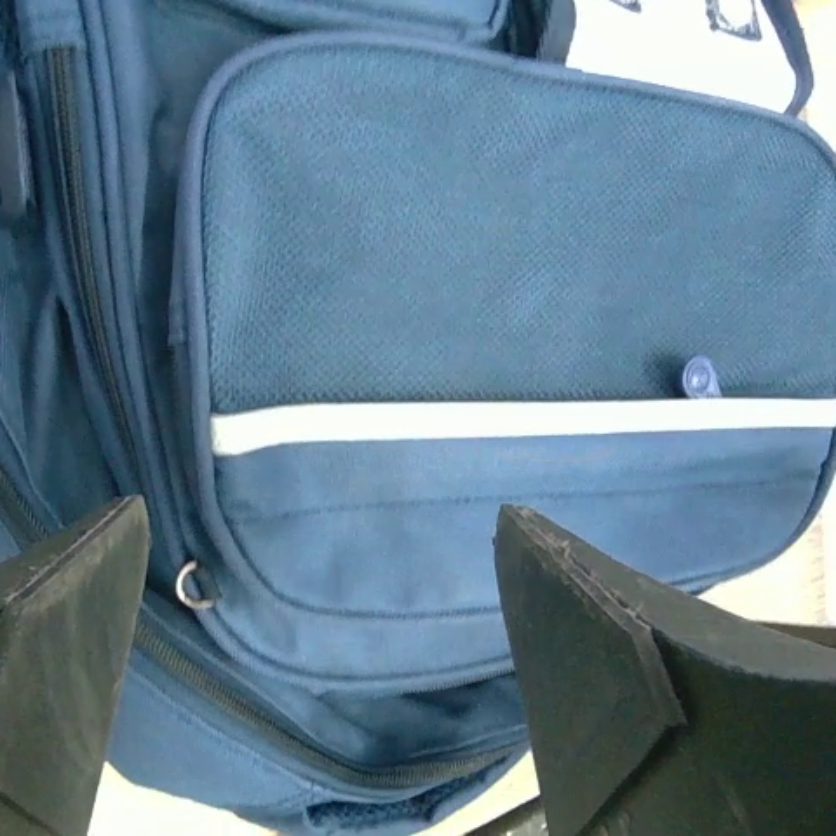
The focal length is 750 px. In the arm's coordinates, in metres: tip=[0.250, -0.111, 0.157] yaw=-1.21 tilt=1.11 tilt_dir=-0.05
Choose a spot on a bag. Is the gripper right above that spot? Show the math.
Bag: at (349, 277)
Spot straight below the gripper: (204, 507)
Error right in the image ≈ 0.028 m
Error up in the image ≈ 0.057 m
Image right, in the arm's axes = (cos(yaw), sin(yaw)) = (cos(-1.21), sin(-1.21)) = (0.353, -0.936)
Image up, in the arm's axes = (-sin(yaw), cos(yaw)) = (0.936, 0.353)
Move = error right * image right + error up * image up = 0.028 * (0.353, -0.936) + 0.057 * (0.936, 0.353) = (0.063, -0.006) m
Target = tip + move = (0.250, -0.111) + (0.063, -0.006) = (0.313, -0.117) m
Length of the move = sqrt(0.063^2 + (-0.006)^2) = 0.063 m
Lined up (within 0.02 m)? 0.063 >= 0.02, so no
